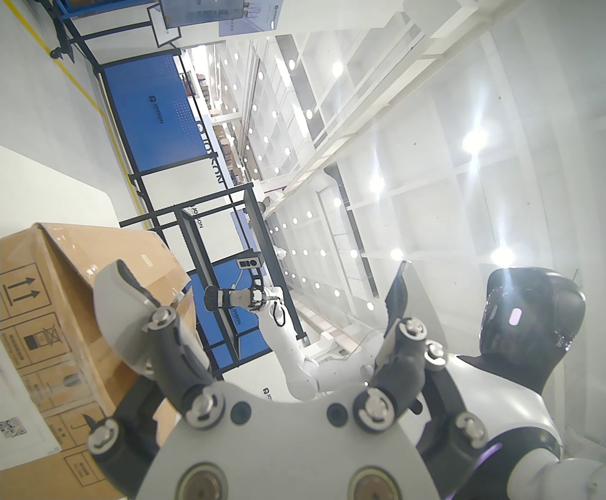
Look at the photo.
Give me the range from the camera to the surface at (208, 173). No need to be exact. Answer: 3.1 m
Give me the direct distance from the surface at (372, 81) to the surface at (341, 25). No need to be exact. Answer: 1.1 m
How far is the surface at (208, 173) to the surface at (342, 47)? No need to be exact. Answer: 3.5 m
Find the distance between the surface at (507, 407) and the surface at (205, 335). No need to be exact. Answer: 3.2 m
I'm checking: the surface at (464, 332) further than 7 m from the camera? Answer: no
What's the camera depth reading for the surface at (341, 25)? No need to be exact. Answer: 3.2 m
